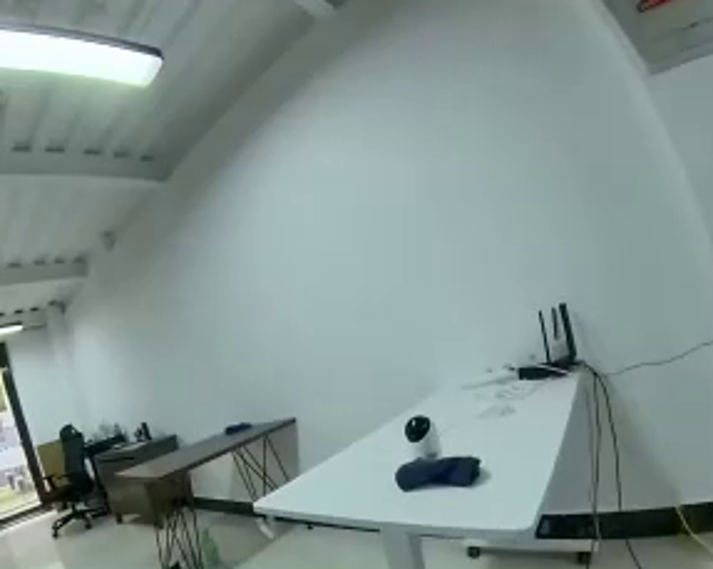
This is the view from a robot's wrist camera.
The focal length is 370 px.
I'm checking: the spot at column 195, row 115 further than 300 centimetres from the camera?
No
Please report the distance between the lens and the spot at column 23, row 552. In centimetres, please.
180.5
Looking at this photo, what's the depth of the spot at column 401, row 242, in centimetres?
173.6
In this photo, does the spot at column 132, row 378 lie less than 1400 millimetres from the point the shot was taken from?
No
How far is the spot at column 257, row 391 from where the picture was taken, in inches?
85.5
